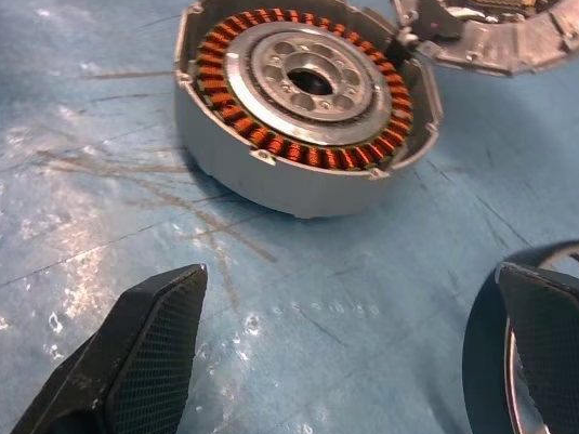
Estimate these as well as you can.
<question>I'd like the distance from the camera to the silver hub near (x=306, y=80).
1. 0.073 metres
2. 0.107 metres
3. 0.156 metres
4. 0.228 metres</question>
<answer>3</answer>
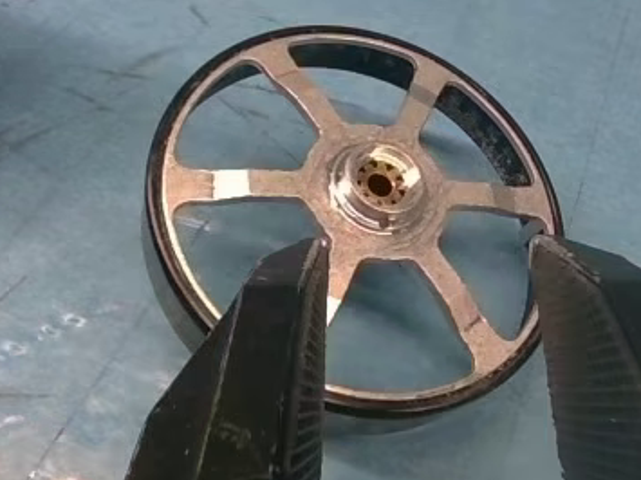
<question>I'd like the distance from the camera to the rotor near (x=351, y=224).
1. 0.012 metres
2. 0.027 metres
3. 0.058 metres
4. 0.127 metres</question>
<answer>4</answer>
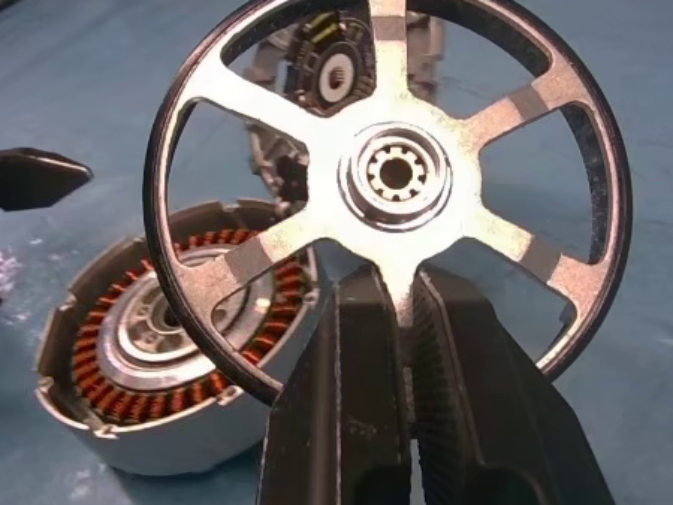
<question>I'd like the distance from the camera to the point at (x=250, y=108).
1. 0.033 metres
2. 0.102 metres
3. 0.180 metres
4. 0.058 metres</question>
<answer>2</answer>
